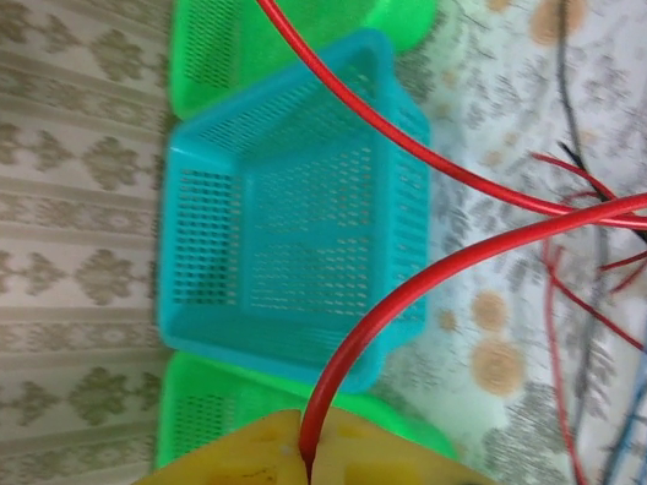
The point at [168, 358] is at a depth of 60.9 centimeters.
Out of the point at [104, 244] and the point at [287, 472], closest to the camera is the point at [287, 472].
The distance from the camera to the point at [183, 304] is 57.1 centimeters.
The point at [183, 304] and the point at [104, 244] are 12.1 centimeters apart.
Along the camera's viewing axis, the point at [440, 67] is 42.9 centimeters out.
The camera is separated from the point at [56, 317] by 52.5 centimeters.
